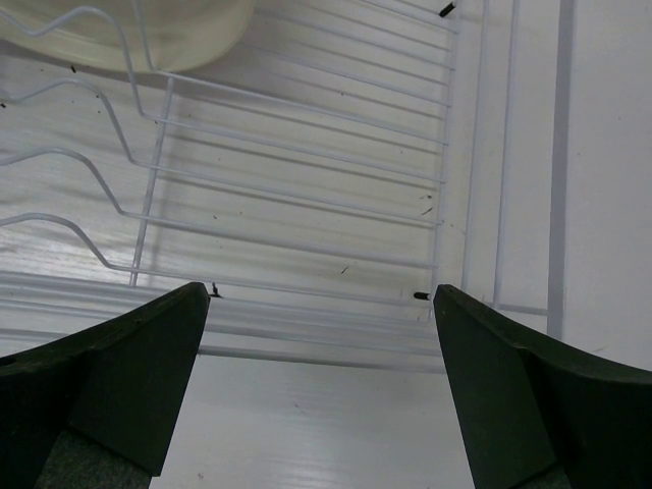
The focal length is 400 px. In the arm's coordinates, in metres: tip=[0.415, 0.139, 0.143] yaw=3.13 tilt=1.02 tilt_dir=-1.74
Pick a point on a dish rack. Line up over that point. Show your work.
Dish rack: pixel (275, 175)
Where the gripper would land: (282, 294)
Error right in the image ≈ -0.006 m
Error up in the image ≈ 0.082 m
Image right, in the arm's axes = (cos(yaw), sin(yaw)) = (cos(3.13), sin(3.13)) = (-1.000, 0.012)
Image up, in the arm's axes = (-sin(yaw), cos(yaw)) = (-0.012, -1.000)
Move = error right × image right + error up × image up = -0.006 × (-1.000, 0.012) + 0.082 × (-0.012, -1.000) = (0.005, -0.082) m
Goal = tip + move = (0.415, 0.139) + (0.005, -0.082) = (0.420, 0.057) m
Distance to move = √(0.005² + (-0.082)²) = 0.082 m
Lined up before the move (within 0.02 m)? 0.082 ≥ 0.02, so no
